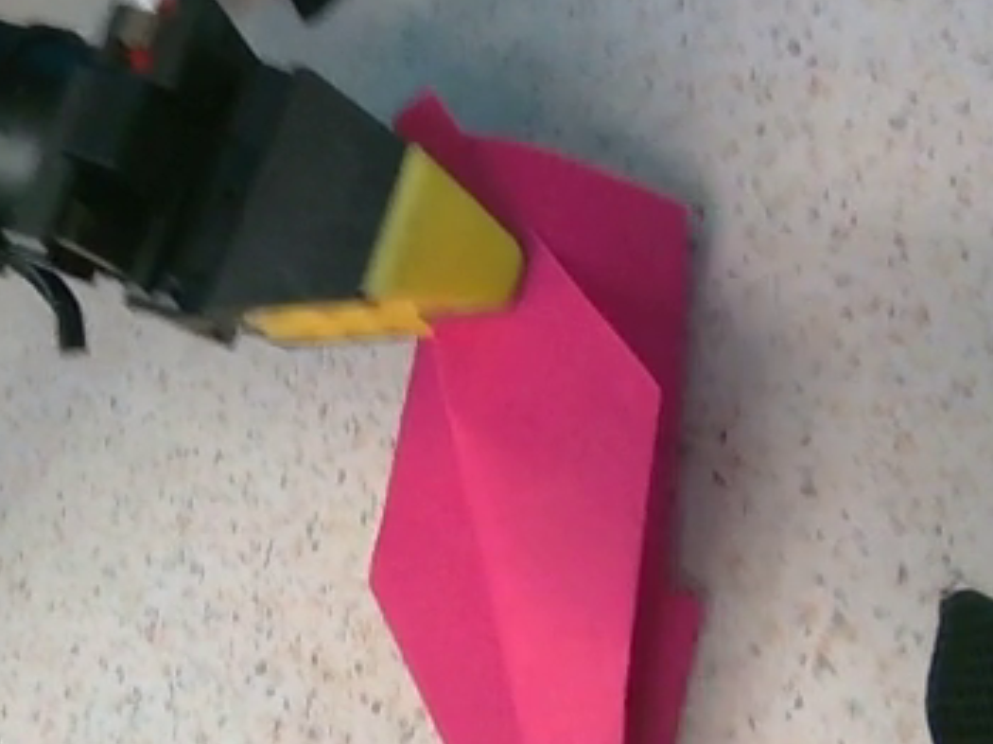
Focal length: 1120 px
The gripper's remaining advance to be level with the paper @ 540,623 is 4.5 inches.
Seen from the wrist camera, the paper is offset from the fingertips by 1.3 inches to the right.
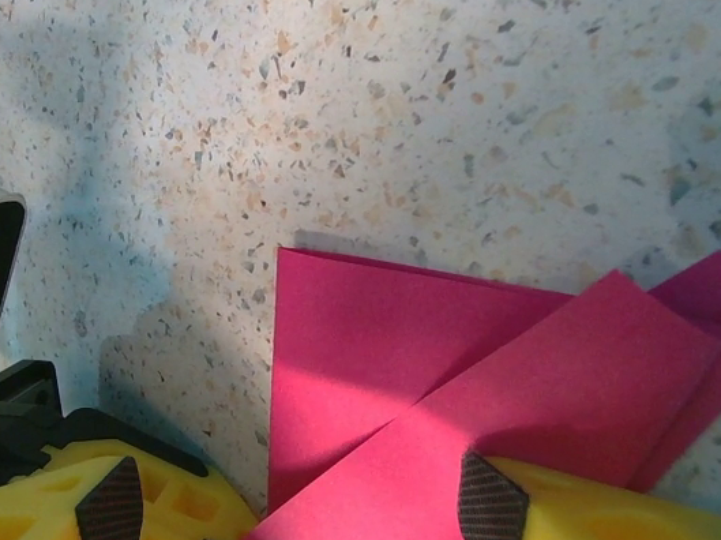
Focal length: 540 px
Seen from the wrist camera, the paper @ 579,396 is offset from the fingertips by 1.6 inches to the right.
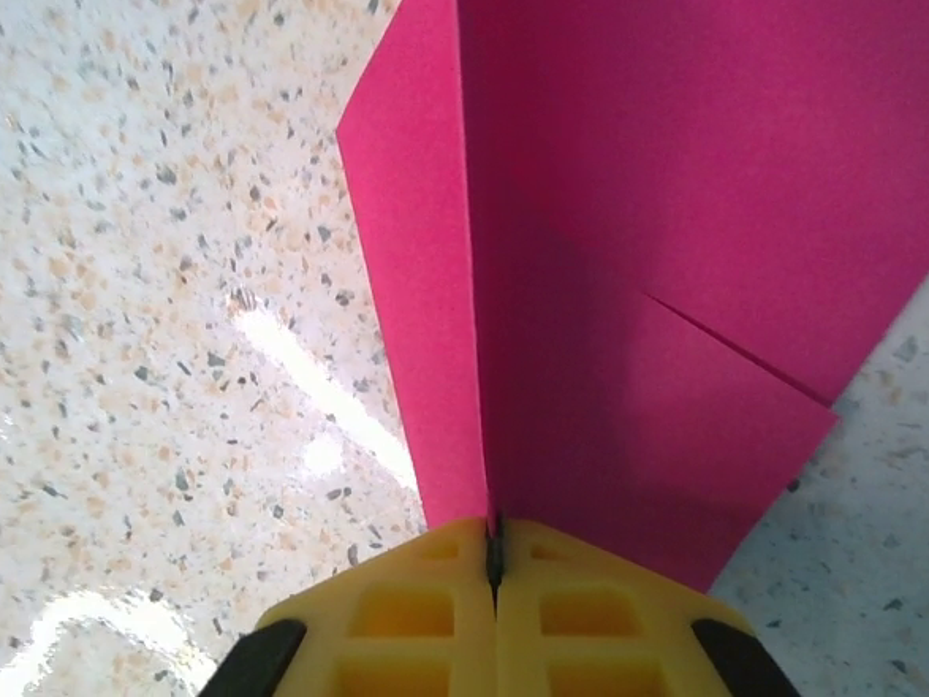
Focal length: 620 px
Seen from the wrist camera, the paper @ 649,217 is offset from the fingertips by 0.9 inches to the right.
